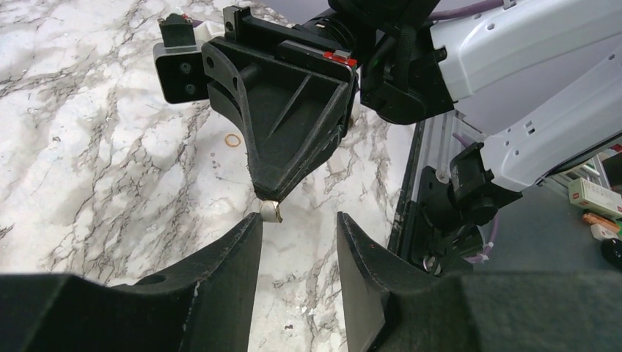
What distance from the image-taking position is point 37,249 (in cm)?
29.1

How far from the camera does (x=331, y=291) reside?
389 millimetres

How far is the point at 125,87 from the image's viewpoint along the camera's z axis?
413mm

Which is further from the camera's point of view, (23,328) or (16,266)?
(16,266)

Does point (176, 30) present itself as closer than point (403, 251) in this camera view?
Yes

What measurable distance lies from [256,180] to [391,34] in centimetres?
17.1

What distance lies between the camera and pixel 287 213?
0.418 metres

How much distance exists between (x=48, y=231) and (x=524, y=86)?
783mm

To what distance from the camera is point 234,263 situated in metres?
0.092

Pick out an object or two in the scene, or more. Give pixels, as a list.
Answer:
- ring (270,210)

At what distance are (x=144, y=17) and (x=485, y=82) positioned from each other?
494mm

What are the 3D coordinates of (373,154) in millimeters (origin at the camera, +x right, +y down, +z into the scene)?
(102, -43, 542)

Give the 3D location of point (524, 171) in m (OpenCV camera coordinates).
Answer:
(0.243, -0.010, 0.362)

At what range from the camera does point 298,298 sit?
368mm

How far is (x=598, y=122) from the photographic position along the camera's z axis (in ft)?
0.994

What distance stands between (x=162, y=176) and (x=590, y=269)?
787mm

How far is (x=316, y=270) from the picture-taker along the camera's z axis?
39.5 centimetres

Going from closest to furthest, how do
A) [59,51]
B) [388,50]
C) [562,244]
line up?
1. [388,50]
2. [59,51]
3. [562,244]
